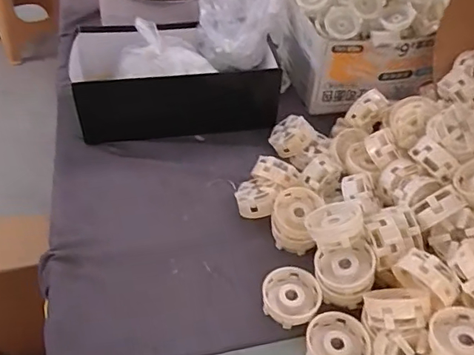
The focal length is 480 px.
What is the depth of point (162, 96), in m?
0.758
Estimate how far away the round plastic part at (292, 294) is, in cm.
56.7
